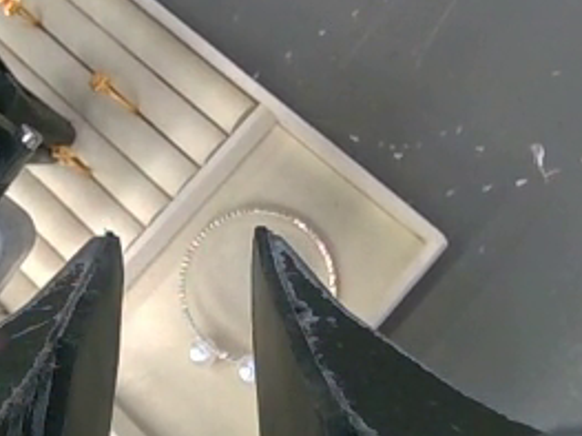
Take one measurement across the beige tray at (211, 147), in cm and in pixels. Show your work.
Actual span ~ 12.6 cm
Edge pixels: (10, 308), (222, 58)
Span in pixels = sqrt((222 - 10)**2 + (308 - 58)**2) = 328 px
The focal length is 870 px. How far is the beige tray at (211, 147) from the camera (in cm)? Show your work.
Depth = focal length * actual span / span in pixels = 870 * 12.6 / 328 = 33.4 cm
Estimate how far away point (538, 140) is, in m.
0.307
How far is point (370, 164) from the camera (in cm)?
32.1
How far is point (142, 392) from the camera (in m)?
0.325
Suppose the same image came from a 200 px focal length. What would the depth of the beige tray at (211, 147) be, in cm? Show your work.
Depth = focal length * actual span / span in pixels = 200 * 12.6 / 328 = 7.7 cm
